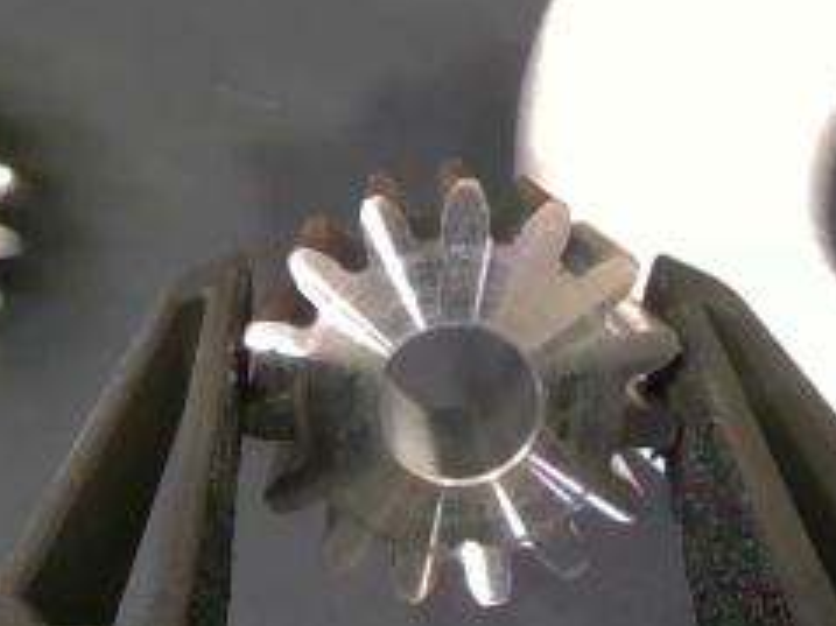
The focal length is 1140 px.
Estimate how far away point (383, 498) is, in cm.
11.1
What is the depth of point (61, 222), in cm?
20.0
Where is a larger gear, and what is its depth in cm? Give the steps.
Pixel: (400, 396)
Edge pixels: (246, 337), (626, 434)
Size in the image = √((626 − 246)² + (434 − 337)²) = 392 px
Real size ≈ 3.7 cm
Distance = focal length × real size / size in the image = 1140 × 3.7 / 392 = 10.8 cm
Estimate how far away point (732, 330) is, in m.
0.105
